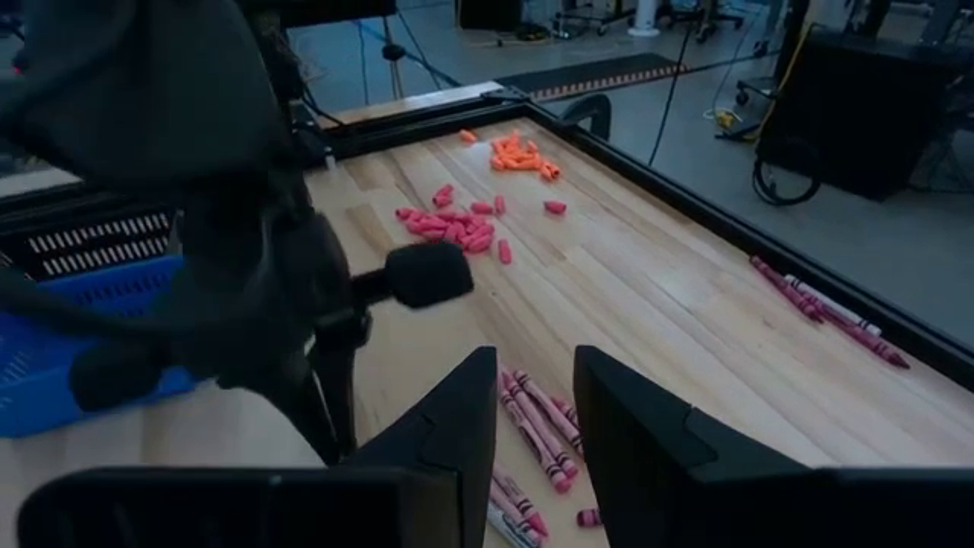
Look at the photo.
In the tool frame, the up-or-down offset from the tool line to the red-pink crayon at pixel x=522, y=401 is 14.5cm down.
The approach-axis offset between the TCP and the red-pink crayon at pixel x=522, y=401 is 19.5cm.
